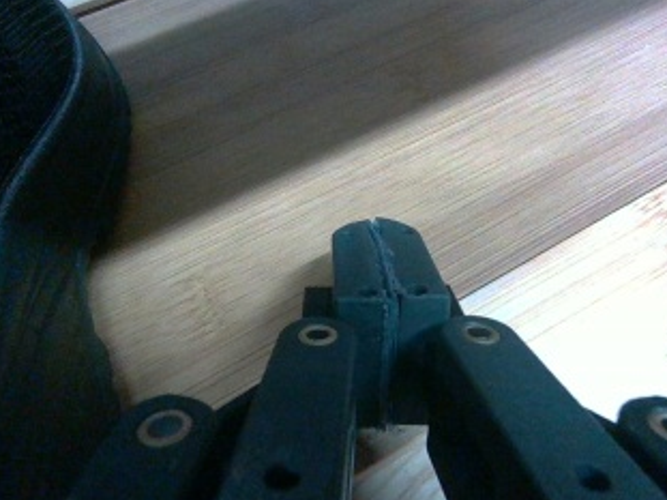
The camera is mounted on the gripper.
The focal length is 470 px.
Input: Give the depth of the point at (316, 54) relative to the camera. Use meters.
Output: The depth is 0.168 meters.
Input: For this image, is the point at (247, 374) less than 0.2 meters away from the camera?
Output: yes
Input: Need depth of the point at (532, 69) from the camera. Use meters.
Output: Roughly 0.154 meters.
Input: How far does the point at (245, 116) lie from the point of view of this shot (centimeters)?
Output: That's 15.5 centimeters.
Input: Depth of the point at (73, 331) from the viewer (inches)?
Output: Around 4.2 inches.
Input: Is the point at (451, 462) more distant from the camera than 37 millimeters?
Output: yes
